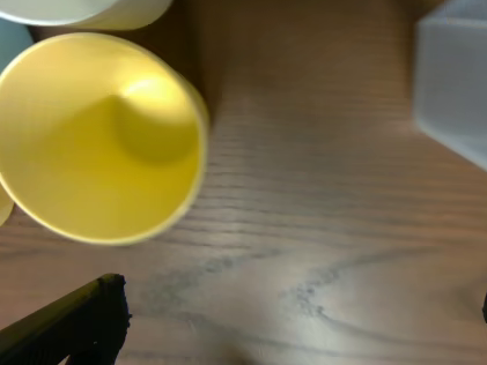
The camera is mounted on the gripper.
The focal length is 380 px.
The gripper is lined up with the yellow cup seen at [96, 121] once it moves 104 millimetres to the left and 4 millimetres up.
Relative to the camera, the yellow cup seen at [96, 121] sits at a depth of 194 millimetres.
